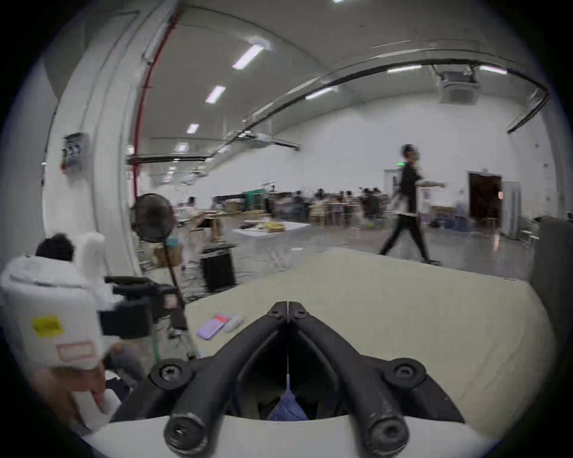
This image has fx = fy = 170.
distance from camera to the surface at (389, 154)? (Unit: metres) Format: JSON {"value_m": 5.59}
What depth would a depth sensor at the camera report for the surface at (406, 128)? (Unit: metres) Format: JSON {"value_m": 4.76}
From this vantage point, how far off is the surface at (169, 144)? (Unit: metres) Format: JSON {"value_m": 7.51}
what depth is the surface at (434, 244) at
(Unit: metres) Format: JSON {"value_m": 2.97}
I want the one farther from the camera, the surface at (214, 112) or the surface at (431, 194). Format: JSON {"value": "surface at (214, 112)"}
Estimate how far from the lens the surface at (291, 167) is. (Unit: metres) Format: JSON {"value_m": 9.40}
